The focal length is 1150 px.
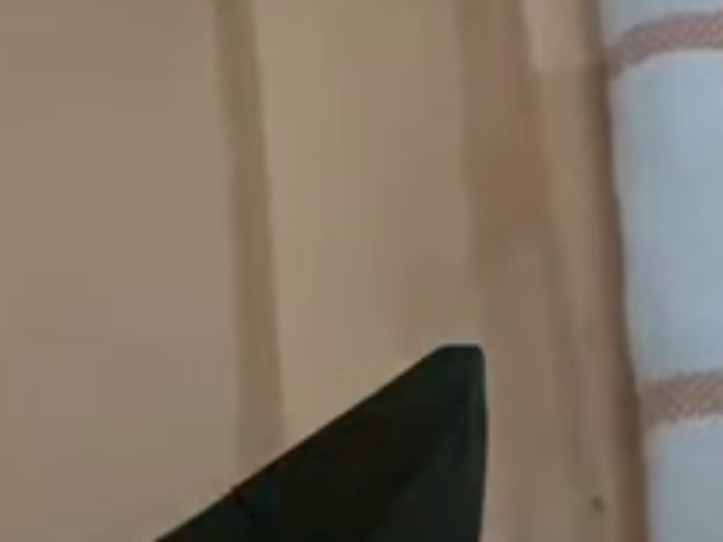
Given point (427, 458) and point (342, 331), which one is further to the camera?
point (342, 331)

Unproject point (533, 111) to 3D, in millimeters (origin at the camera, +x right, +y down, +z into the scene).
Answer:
(28, -26, 187)

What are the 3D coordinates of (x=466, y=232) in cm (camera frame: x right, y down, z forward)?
(1.7, -0.6, 18.1)

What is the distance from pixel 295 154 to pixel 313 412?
0.135ft

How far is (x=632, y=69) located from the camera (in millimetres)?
184

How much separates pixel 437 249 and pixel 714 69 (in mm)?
55

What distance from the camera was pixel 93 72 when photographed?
0.194m

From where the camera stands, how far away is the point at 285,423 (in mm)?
174

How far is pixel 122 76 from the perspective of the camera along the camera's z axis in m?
0.194

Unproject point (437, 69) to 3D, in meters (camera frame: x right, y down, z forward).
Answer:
(0.013, -0.033, 0.190)

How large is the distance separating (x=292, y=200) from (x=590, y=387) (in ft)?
0.179

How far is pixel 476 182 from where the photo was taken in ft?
0.602

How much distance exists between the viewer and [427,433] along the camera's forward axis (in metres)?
0.085

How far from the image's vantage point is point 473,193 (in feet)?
0.601

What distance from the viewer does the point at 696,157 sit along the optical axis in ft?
0.586

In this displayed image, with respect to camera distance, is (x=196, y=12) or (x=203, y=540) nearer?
(x=203, y=540)

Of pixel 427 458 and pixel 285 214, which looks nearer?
pixel 427 458

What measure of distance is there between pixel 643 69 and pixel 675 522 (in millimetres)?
73

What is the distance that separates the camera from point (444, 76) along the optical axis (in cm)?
19.0

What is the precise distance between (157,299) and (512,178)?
5.6 centimetres
